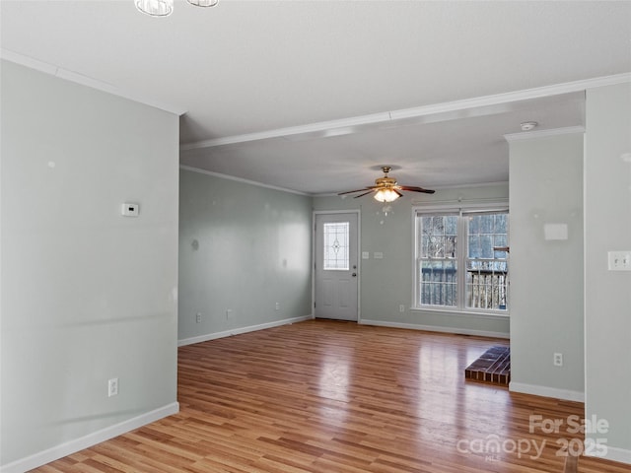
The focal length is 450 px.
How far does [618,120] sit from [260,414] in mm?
3448

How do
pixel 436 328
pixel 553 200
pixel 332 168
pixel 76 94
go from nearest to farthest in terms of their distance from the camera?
pixel 76 94
pixel 553 200
pixel 332 168
pixel 436 328

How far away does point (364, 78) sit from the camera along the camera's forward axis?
3094 millimetres

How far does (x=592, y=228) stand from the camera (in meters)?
3.13

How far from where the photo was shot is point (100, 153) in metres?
3.26

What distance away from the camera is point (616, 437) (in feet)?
9.86

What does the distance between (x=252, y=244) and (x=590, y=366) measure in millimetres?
5603

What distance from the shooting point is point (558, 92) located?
126 inches

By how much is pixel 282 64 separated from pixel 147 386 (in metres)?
2.64

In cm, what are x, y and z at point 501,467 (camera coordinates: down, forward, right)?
(145, 285, 117)

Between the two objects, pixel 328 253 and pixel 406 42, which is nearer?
pixel 406 42

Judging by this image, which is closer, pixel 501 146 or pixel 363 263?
pixel 501 146

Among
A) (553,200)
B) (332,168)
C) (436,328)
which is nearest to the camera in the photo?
(553,200)

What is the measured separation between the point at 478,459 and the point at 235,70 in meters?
3.01

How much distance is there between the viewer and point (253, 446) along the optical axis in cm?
315

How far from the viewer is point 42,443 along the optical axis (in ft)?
9.45

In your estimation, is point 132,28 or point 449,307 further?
point 449,307

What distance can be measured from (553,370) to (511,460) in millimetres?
1661

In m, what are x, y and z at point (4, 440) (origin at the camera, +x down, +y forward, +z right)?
(1.21, 2.68, -1.84)

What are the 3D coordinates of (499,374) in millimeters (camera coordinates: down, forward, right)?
(1434, 4695, 1904)

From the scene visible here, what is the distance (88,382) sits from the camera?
3145 mm

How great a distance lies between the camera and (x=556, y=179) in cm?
431

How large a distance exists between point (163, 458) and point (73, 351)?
94 cm
